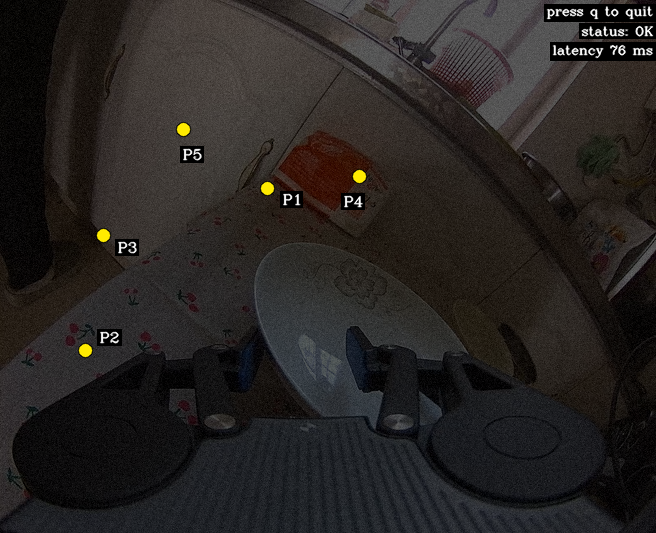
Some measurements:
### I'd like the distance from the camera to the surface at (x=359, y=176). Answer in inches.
13

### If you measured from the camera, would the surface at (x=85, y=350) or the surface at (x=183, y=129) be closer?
surface at (x=85, y=350)

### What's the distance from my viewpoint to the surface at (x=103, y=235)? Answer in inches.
24

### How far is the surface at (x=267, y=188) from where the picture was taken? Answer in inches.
12

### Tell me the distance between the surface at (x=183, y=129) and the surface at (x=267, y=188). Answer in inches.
10

